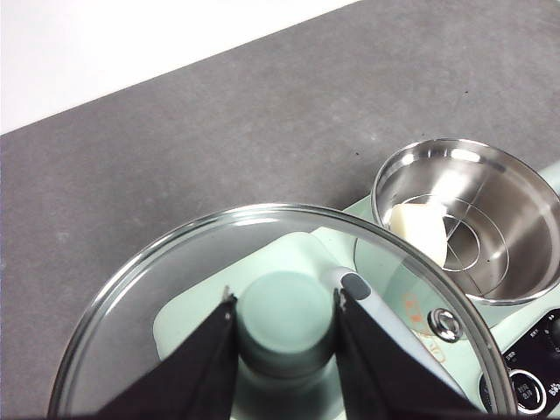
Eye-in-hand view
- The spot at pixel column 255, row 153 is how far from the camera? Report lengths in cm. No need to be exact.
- 53 centimeters
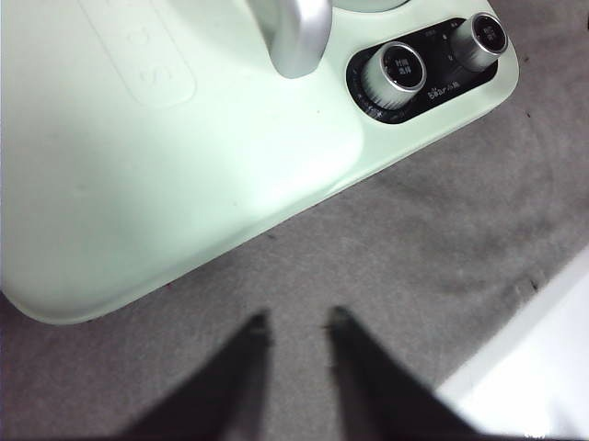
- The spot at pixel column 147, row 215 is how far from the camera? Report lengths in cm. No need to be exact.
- 16 centimeters
